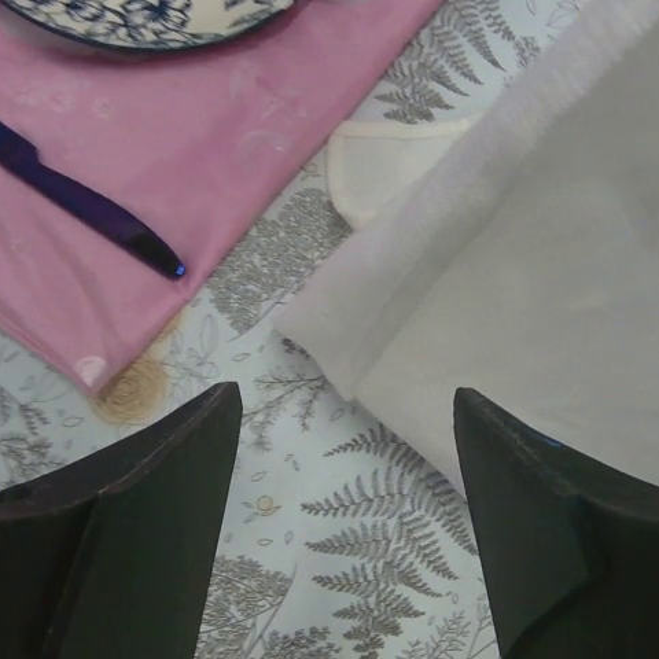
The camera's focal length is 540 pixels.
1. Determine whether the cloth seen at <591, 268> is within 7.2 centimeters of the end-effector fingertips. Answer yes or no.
no
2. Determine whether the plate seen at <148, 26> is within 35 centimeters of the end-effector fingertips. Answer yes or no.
yes
